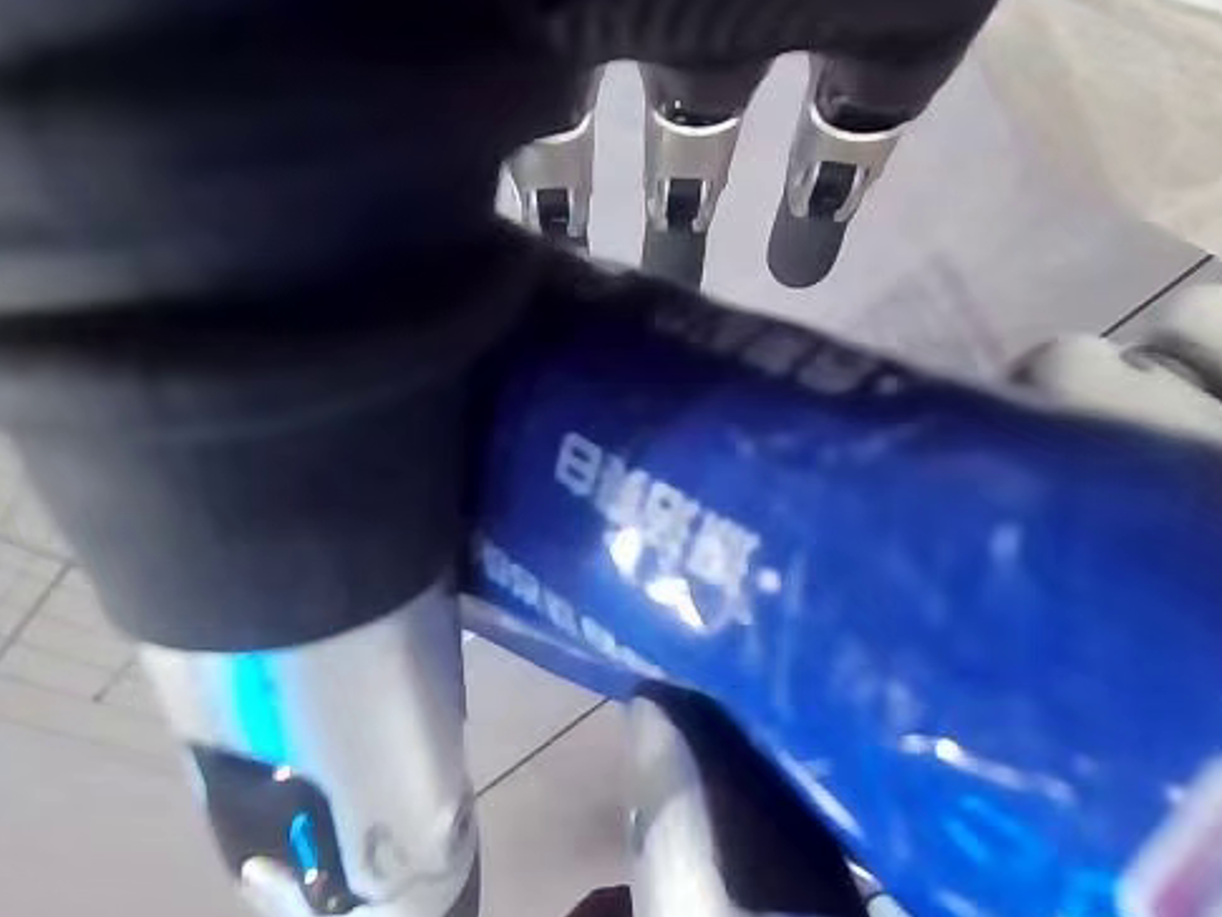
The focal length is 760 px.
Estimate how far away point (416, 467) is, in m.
0.065
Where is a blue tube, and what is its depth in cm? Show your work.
Position in the image: (991, 615)
Edge pixels: (497, 374), (1196, 775)
Span in pixels = √((1196 - 497)² + (775 - 374)²) = 806 px
True span ≈ 6.3 cm
Distance = focal length × true span / span in pixels = 760 × 6.3 / 806 = 5.9 cm
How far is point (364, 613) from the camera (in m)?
0.068
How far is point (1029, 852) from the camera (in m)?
0.052
